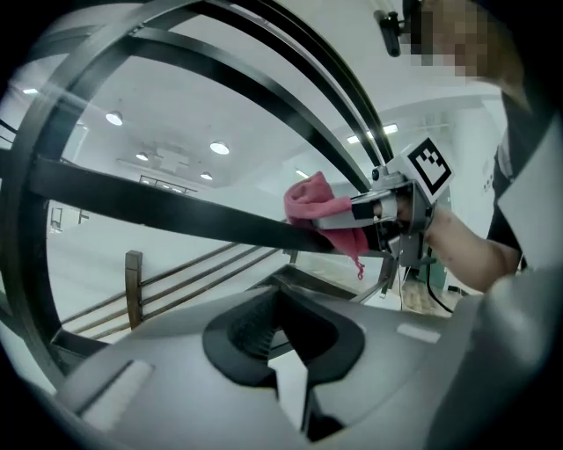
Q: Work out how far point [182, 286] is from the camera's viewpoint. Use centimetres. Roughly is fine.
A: 114 centimetres
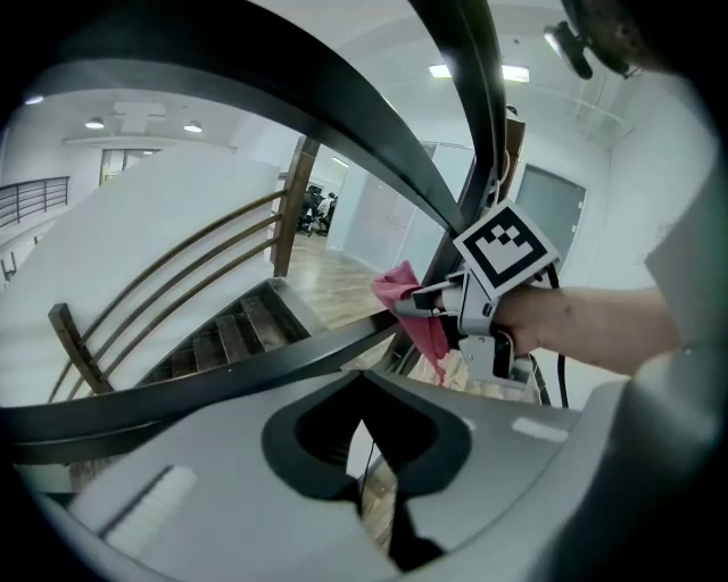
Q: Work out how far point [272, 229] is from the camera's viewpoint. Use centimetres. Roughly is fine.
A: 129 centimetres
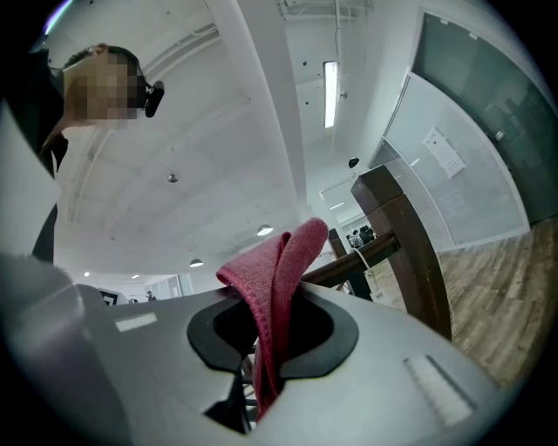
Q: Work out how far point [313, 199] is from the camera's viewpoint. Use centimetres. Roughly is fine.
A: 298 centimetres
